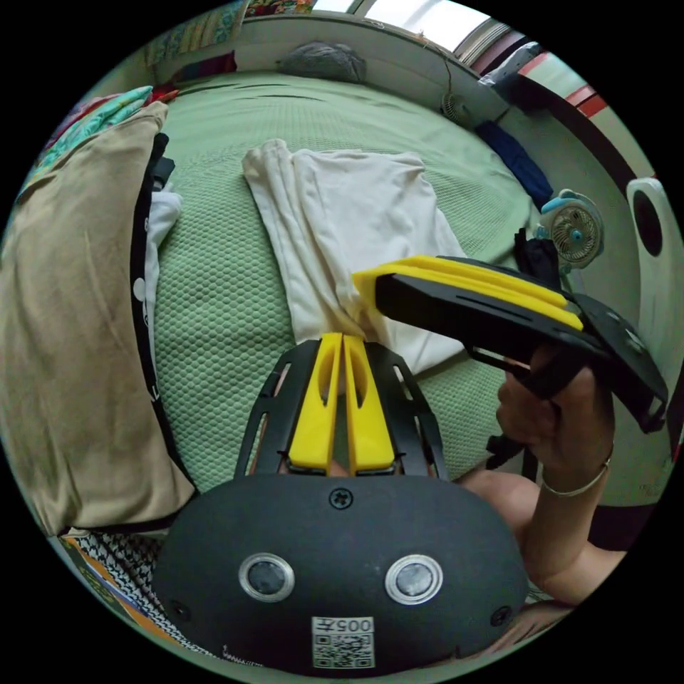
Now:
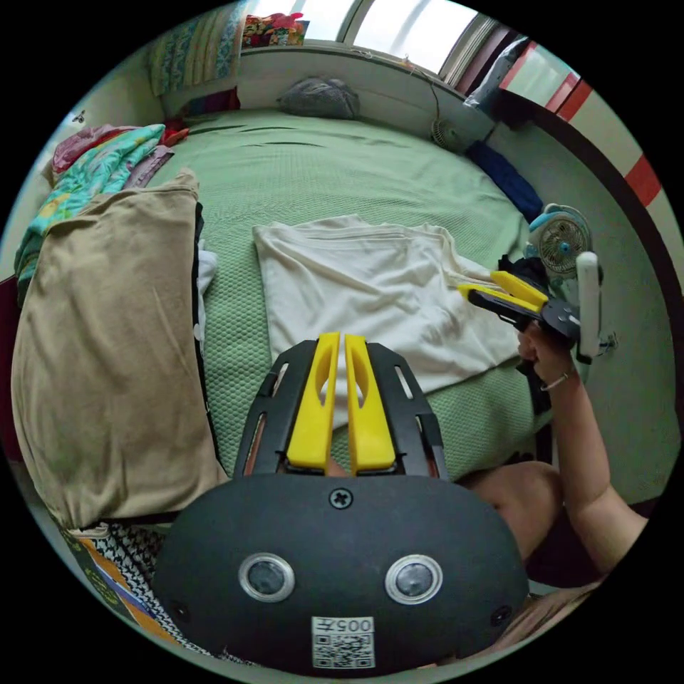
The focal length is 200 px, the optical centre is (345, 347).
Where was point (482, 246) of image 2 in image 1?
[496, 218]
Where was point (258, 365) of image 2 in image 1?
[222, 334]
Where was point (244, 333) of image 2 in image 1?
[206, 291]
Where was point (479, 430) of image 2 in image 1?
[491, 422]
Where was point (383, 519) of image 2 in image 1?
on the gripper
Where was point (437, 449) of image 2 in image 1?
on the gripper
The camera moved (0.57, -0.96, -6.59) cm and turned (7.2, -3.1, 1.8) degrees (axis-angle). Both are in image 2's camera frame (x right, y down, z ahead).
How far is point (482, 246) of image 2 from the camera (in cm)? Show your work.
In image 1: (496, 218)
Lens distortion: too large to triangulate
Depth by eye: about 42.3 cm
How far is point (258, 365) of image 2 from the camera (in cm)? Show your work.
In image 1: (222, 334)
Lens distortion: too large to triangulate
Depth by eye: about 22.4 cm
